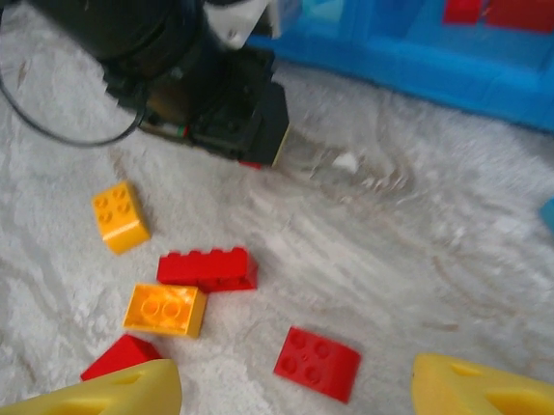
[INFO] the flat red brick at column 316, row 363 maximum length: 1.9 in
